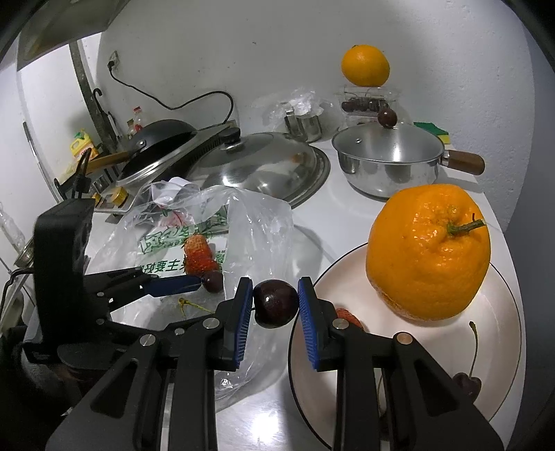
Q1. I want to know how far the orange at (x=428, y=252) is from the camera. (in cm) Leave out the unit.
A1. 8.5

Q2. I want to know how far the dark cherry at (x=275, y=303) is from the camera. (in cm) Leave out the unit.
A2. 10.8

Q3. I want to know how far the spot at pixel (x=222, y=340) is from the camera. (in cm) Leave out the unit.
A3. 7.2

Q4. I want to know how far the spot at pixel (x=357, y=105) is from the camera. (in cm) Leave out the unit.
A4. 35.8

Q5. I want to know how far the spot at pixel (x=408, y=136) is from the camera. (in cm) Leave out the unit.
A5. 24.4

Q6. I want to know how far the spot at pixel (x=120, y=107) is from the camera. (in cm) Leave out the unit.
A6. 75.8

